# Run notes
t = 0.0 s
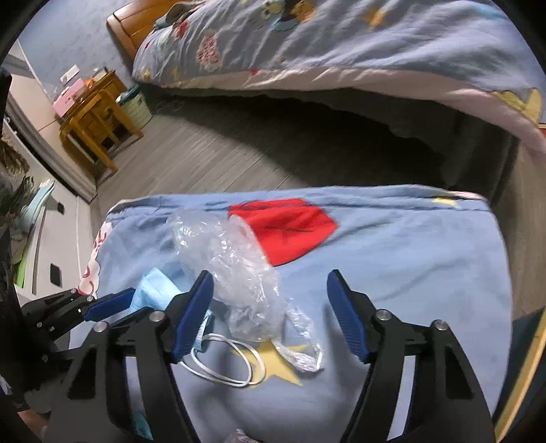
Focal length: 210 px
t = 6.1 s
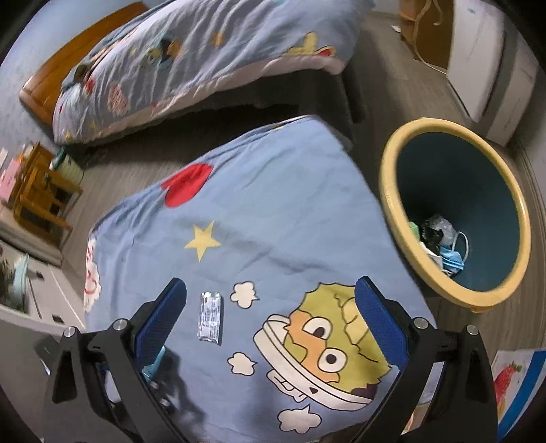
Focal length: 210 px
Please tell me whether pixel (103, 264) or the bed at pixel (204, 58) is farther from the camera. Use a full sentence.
Ranking pixel (103, 264) and the bed at pixel (204, 58) by depth, the farther comes out as the bed at pixel (204, 58).
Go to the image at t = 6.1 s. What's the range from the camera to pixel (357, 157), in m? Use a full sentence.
The estimated depth of pixel (357, 157) from the camera is 0.518m.
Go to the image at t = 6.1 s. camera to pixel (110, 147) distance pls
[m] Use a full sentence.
Pixel (110, 147) lies at roughly 0.983m from the camera.
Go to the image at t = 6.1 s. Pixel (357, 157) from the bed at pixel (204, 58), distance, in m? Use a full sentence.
The vector from pixel (357, 157) to the bed at pixel (204, 58) has a length of 0.463m.
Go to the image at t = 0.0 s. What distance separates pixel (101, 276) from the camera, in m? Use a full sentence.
The camera depth at pixel (101, 276) is 0.200m.
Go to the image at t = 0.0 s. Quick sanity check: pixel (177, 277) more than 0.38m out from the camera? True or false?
False.
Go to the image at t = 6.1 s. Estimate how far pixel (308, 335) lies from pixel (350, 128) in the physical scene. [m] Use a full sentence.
The Euclidean distance from pixel (350, 128) to pixel (308, 335) measures 0.458m.
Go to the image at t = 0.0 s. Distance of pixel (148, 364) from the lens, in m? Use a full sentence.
Relative to the camera, pixel (148, 364) sits at a depth of 0.047m.
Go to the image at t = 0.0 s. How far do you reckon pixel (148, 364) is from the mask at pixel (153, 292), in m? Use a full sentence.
A straight line from pixel (148, 364) to the mask at pixel (153, 292) would be 0.097m long.
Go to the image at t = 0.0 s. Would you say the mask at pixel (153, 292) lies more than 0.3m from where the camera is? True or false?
False.
